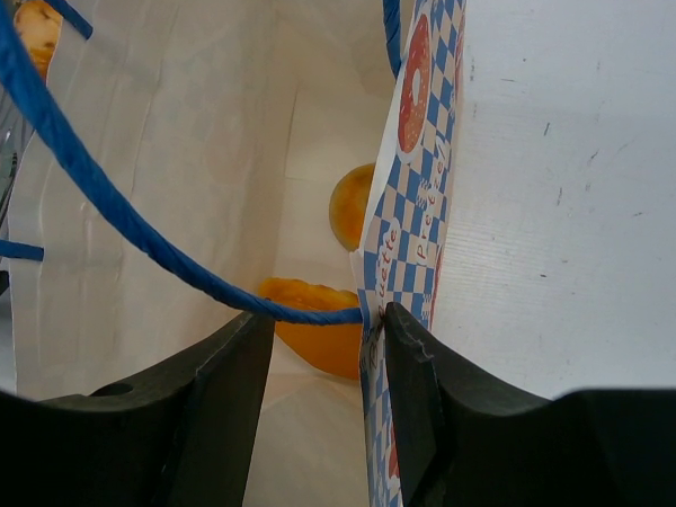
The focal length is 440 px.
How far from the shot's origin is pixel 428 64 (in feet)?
0.558

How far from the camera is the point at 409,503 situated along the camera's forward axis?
0.303ft

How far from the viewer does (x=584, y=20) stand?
0.379m

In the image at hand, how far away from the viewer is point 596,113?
0.371 metres

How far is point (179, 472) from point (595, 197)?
39.3 centimetres

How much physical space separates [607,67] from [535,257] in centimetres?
17.5

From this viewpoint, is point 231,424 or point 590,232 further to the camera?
point 590,232

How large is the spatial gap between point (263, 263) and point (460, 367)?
31.6 centimetres

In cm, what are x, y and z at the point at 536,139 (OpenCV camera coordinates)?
(17.2, -9.9, 37.8)

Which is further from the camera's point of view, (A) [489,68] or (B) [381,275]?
(A) [489,68]

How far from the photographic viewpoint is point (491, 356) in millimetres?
371

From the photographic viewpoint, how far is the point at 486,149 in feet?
1.261

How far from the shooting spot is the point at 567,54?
1.243 ft

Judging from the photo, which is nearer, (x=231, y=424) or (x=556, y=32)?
(x=231, y=424)

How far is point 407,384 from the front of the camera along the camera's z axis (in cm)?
9.7

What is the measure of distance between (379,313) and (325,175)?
0.271 metres

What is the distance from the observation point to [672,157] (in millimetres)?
359

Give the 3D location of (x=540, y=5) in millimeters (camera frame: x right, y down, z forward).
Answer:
(178, -219, 386)

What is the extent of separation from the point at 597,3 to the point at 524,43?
0.069 metres

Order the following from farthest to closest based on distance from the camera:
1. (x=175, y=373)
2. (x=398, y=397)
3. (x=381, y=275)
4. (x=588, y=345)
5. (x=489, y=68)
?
(x=489, y=68), (x=588, y=345), (x=381, y=275), (x=398, y=397), (x=175, y=373)

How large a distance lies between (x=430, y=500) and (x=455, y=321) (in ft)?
1.032

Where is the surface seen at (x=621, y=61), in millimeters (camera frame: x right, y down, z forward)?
(242, -164, 371)

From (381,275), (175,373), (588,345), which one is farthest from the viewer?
(588,345)
